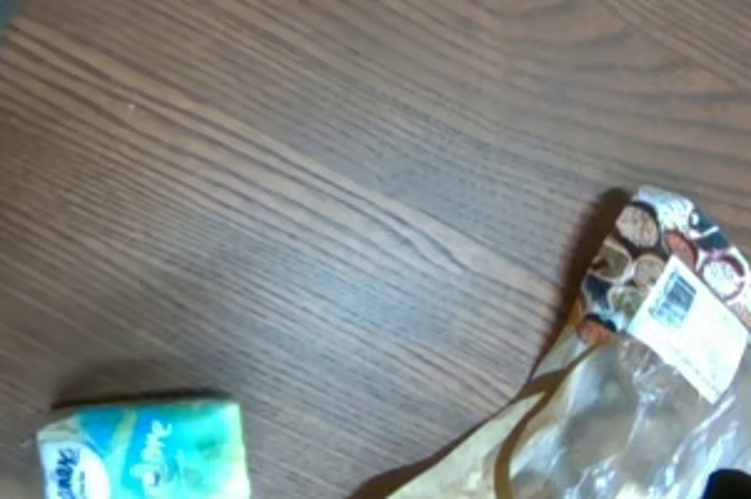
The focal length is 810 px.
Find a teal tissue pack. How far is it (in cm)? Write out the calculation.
Location: (145, 477)
Endpoints: (47, 486), (245, 466)
Size in pixels = √((245 − 47)² + (486 − 466)²) = 199 px
Real size ≈ 7.3 cm
Depth = focal length × real size ÷ size in pixels = 810 × 7.3 ÷ 199 = 29.7 cm
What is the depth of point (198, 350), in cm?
33.4
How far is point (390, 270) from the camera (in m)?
0.349
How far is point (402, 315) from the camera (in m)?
0.349
